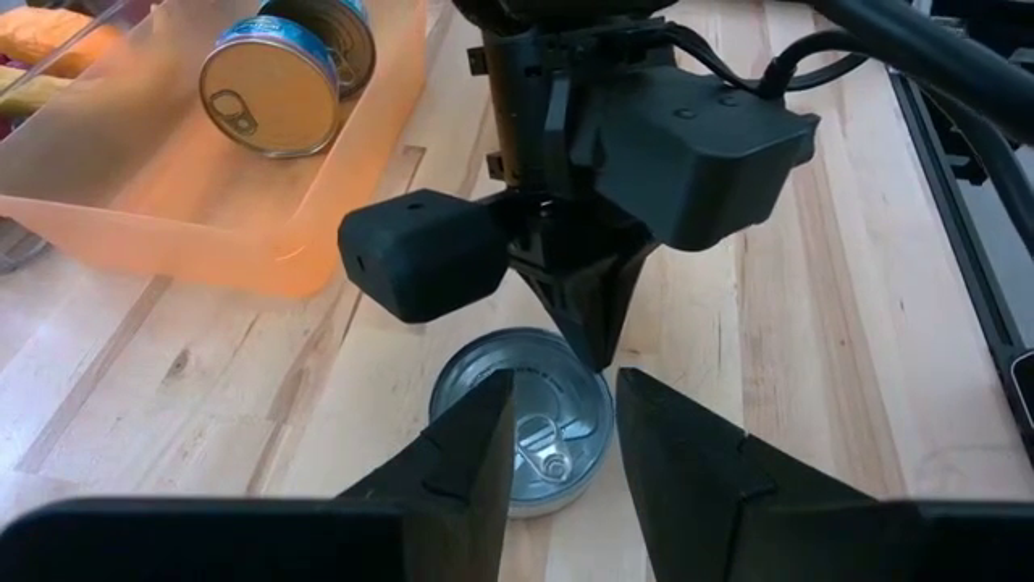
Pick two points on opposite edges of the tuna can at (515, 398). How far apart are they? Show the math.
Actual size ≈ 8.5 cm
Endpoints: (470, 344), (587, 484)
Apparent size = √((587 - 470)² + (484 - 344)²) = 182 px
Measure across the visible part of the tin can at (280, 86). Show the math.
Actual size ≈ 8.5 cm
Endpoints: (201, 86), (336, 86)
Apparent size = 336 - 201 = 135 px
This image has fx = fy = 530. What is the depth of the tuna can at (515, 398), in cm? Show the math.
Depth = focal length · actual size / apparent size = 530 · 8.5 / 182 = 24.8 cm
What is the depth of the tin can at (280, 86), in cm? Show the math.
Depth = focal length · actual size / apparent size = 530 · 8.5 / 135 = 33.4 cm
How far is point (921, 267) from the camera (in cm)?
32.8
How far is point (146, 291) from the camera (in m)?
0.313
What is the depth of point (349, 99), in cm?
40.5
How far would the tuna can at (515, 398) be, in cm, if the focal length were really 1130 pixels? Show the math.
Depth = focal length · actual size / apparent size = 1130 · 8.5 / 182 = 52.8 cm
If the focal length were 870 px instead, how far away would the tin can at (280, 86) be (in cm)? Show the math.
Depth = focal length · actual size / apparent size = 870 · 8.5 / 135 = 54.8 cm
